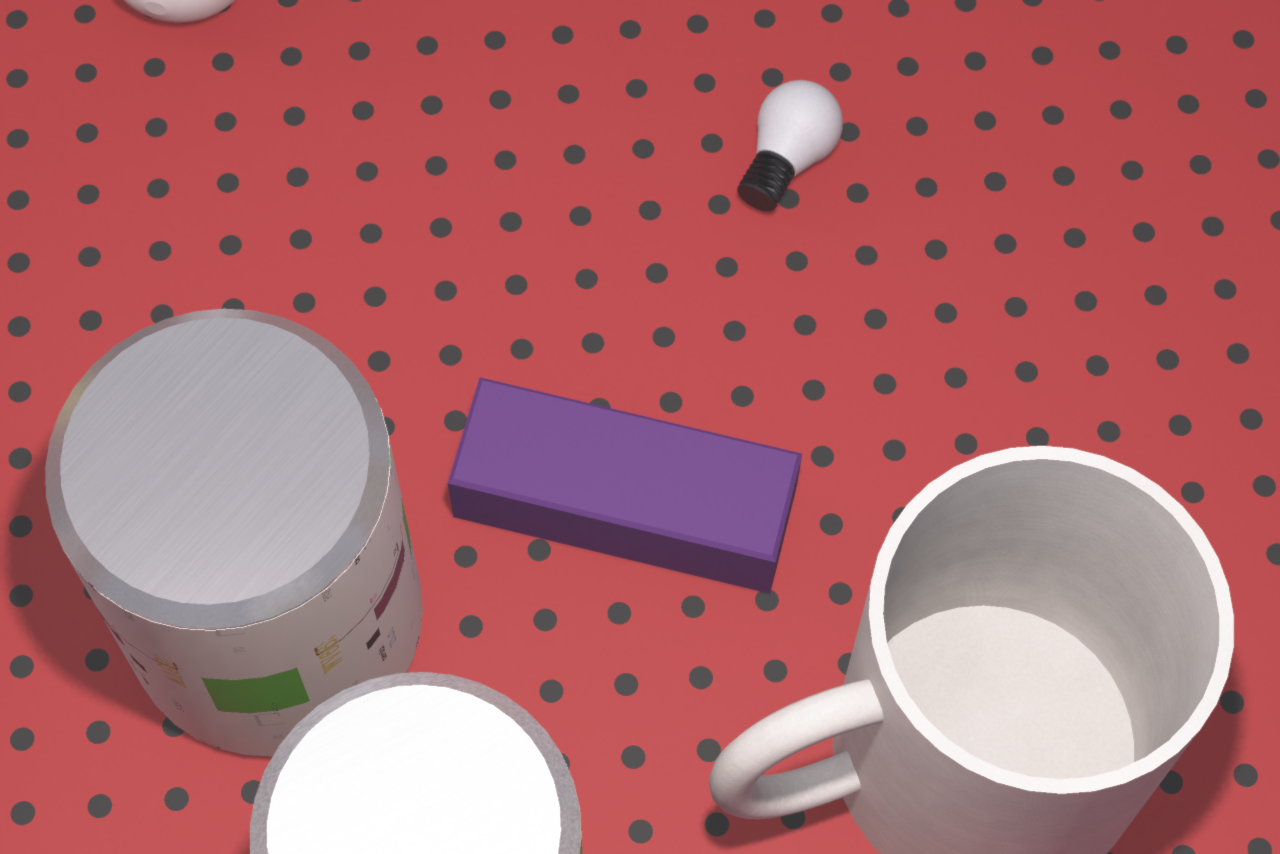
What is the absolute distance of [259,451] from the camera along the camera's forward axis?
56.5 centimetres

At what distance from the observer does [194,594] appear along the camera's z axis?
55.2 centimetres

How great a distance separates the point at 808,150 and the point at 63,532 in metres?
0.238

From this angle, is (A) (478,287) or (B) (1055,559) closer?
(B) (1055,559)

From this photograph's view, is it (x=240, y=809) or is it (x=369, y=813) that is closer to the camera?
(x=369, y=813)

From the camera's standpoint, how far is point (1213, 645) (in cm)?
56.2

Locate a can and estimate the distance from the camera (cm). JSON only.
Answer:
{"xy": [236, 522], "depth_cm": 55.8}

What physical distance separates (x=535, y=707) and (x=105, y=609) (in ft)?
0.417

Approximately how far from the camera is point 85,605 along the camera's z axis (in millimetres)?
667

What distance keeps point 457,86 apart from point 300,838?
0.882ft

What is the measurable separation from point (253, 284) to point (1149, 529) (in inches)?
9.98

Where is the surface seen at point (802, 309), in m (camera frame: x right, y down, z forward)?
(0.043, -0.031, 0.699)

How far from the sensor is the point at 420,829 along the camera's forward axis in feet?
1.711

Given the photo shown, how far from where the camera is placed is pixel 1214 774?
2.139ft

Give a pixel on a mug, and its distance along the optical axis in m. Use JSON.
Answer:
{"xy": [1012, 663], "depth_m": 0.658}

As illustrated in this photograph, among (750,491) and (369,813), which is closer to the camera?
(369,813)

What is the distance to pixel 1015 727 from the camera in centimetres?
65.2

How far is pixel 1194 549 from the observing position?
566 millimetres

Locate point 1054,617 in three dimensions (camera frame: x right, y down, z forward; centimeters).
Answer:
(10.3, 4.8, 65.9)
